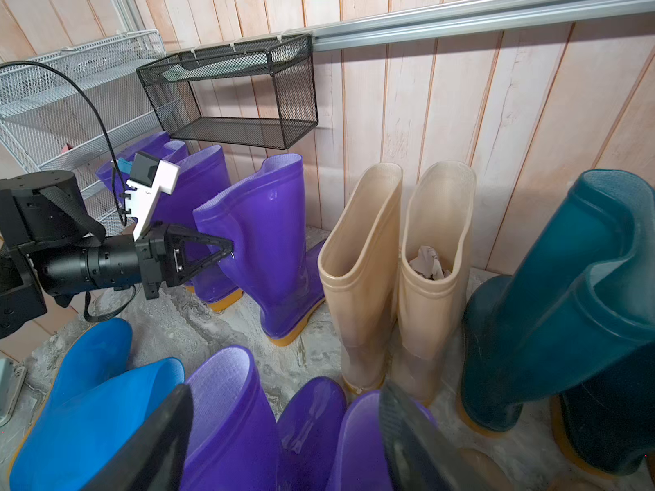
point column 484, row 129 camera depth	0.462 m
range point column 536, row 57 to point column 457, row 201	0.242 m
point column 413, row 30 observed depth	0.393 m
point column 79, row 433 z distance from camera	0.283 m
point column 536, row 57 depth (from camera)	0.392 m
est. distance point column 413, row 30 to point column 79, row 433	0.637 m
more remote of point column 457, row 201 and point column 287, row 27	point column 287, row 27
